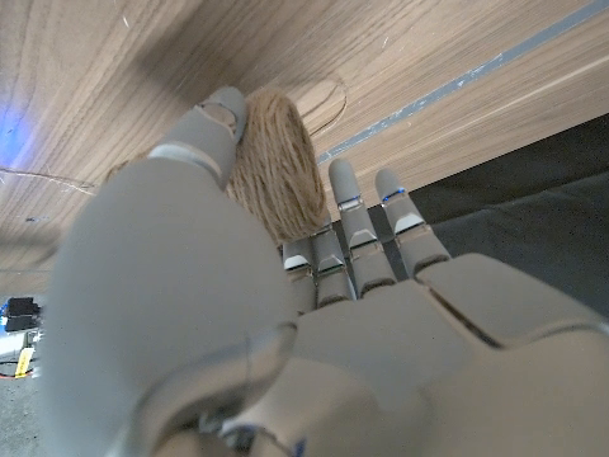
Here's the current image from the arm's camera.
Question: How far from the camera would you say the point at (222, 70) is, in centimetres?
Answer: roughly 21.7 cm

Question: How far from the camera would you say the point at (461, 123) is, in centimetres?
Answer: roughly 37.0 cm

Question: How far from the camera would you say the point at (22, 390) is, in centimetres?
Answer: roughly 62.8 cm

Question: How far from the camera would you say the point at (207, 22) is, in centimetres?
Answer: roughly 18.2 cm

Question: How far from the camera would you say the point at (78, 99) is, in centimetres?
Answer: roughly 21.0 cm

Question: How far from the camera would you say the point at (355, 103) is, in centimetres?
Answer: roughly 28.6 cm

